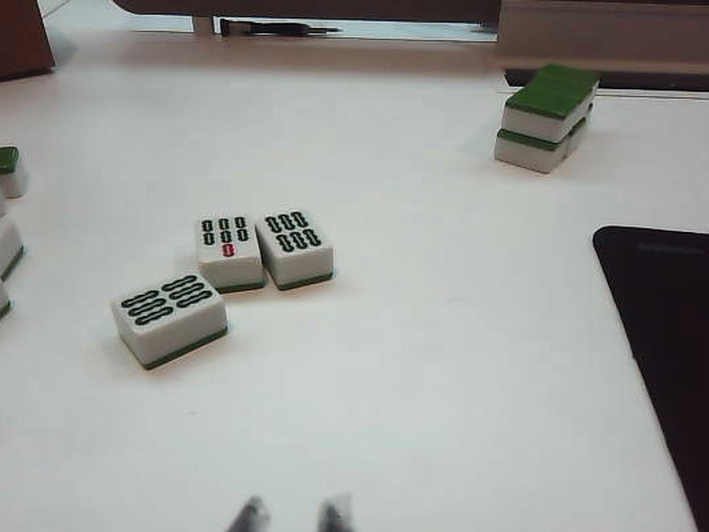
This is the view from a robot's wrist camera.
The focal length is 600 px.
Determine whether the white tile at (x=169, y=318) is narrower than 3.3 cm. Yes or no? No.
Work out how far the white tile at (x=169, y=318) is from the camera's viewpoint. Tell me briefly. About 28.0 cm.
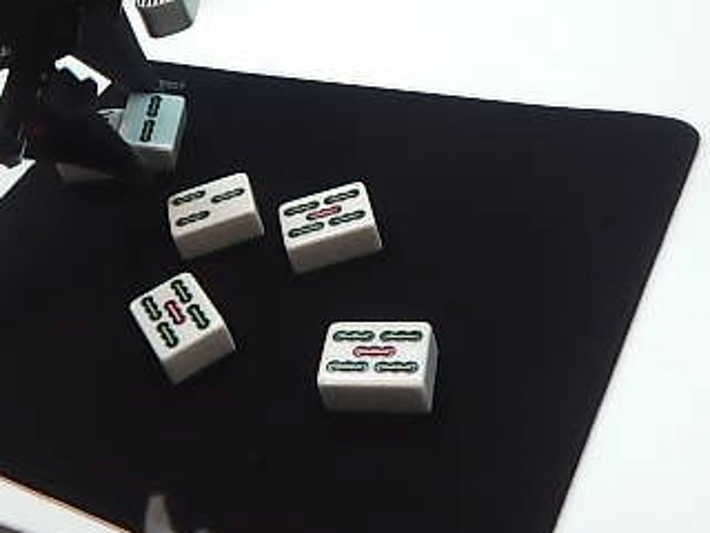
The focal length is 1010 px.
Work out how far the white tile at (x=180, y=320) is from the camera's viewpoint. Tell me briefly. About 44.8 cm.
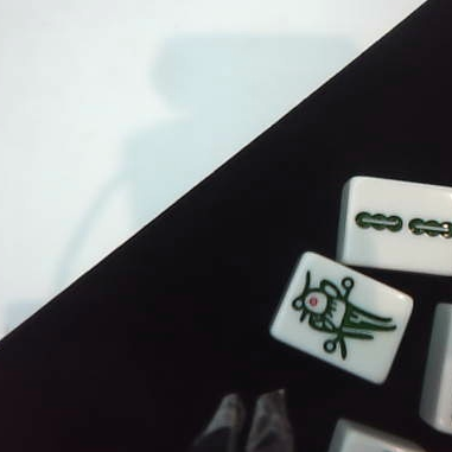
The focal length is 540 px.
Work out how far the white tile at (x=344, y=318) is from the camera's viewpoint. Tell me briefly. About 18.8 cm.
